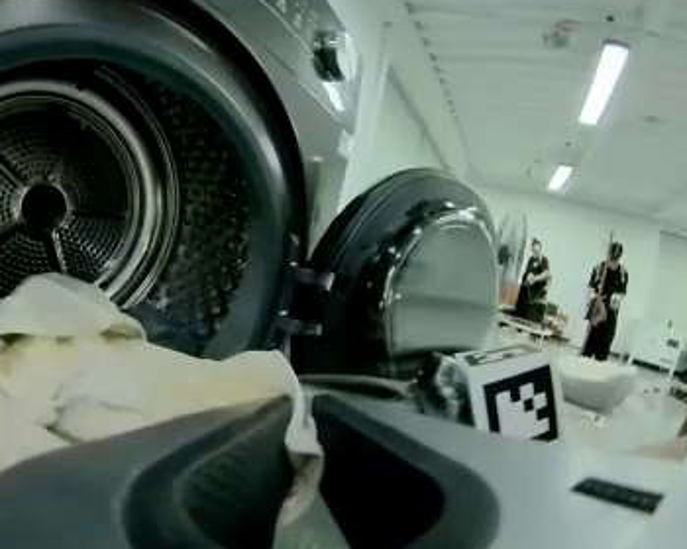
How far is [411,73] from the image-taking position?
2.60 metres

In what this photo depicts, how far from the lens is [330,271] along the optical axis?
14.25 inches

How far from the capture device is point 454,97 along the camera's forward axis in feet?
10.46

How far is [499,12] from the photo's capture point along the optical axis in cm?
171.8

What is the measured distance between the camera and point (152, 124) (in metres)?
0.51

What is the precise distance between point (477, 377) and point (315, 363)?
0.27m

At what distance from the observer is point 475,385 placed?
166 mm

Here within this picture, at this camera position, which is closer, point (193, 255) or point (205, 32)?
point (205, 32)

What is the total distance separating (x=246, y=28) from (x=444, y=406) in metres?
0.33

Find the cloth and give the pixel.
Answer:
(65, 371)

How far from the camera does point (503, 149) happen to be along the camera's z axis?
4.21 metres

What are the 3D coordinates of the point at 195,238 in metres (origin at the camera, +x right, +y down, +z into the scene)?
(-0.330, -0.080, 0.604)

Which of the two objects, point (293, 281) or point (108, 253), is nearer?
point (293, 281)

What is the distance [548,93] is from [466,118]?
47.90 inches

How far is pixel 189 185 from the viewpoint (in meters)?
0.59

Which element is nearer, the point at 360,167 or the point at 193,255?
the point at 193,255

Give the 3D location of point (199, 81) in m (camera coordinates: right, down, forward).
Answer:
(-0.114, -0.159, 0.194)

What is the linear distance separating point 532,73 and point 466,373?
342.8 cm
